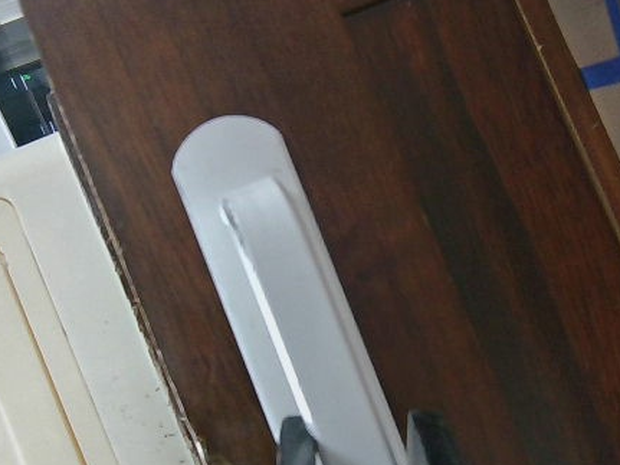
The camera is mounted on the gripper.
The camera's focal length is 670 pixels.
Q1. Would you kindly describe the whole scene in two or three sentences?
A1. A dark brown wood-grain panel fills most of the view, with a smooth, pale grey, round-ended piece lying diagonally across it. Cream-coloured panelling is visible on the left, and a bit of blue tape-like material shows at the upper right. Dark gripper tips reach in from the bottom edge.

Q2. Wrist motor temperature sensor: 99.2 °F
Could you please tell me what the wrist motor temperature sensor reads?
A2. It reads 99.2 °F.

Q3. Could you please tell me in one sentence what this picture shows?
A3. It shows a long, pale grey object with a rounded end and a raised strip along it, in front of a dark brown wood-grain surface, with two dark gripper tips at the bottom edge.

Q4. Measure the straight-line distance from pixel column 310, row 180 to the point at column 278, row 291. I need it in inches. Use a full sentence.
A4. distance from pixel column 310, row 180 to the point at column 278, row 291 is roughly 2 inches

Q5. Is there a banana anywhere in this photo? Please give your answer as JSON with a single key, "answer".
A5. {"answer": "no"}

